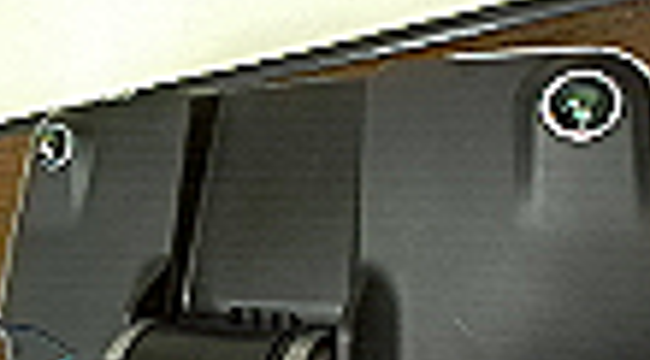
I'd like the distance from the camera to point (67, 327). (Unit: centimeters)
about 54.7 centimeters
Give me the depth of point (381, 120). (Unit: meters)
about 0.472 meters
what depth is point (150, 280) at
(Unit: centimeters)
about 51.3 centimeters
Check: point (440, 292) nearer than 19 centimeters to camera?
no
